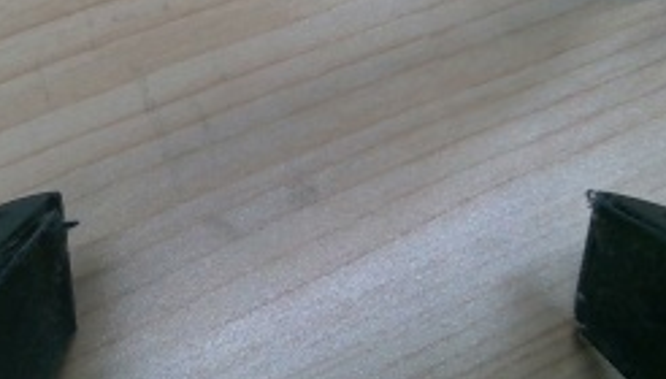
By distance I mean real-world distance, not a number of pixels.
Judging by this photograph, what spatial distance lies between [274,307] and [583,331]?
0.172 feet

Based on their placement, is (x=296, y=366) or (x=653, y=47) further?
(x=653, y=47)

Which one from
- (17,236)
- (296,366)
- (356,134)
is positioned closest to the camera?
(17,236)

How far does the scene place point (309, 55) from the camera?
12.4cm

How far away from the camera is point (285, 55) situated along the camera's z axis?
12.4 centimetres

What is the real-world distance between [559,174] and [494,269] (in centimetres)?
2.5

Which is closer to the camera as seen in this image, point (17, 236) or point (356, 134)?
point (17, 236)

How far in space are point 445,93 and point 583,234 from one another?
1.47 inches

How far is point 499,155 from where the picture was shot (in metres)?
0.119

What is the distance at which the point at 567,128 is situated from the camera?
0.123 m

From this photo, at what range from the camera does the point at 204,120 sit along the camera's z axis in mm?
115

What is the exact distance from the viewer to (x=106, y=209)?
0.342 feet

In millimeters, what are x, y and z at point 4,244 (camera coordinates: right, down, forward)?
(-40, 7, 68)

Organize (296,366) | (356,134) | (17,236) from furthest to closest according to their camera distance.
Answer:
(356,134), (296,366), (17,236)

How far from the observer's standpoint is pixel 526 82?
12.8cm

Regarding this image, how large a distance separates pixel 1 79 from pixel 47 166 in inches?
0.94

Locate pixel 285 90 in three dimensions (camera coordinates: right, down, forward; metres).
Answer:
(-0.010, -0.020, 0.120)

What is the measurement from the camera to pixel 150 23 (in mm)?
123

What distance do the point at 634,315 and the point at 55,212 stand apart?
0.080 meters

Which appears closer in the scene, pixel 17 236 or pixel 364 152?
pixel 17 236

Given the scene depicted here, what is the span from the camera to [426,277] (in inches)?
4.19

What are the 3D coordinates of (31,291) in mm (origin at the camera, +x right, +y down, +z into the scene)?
(-39, 13, 72)

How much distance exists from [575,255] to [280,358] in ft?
0.185
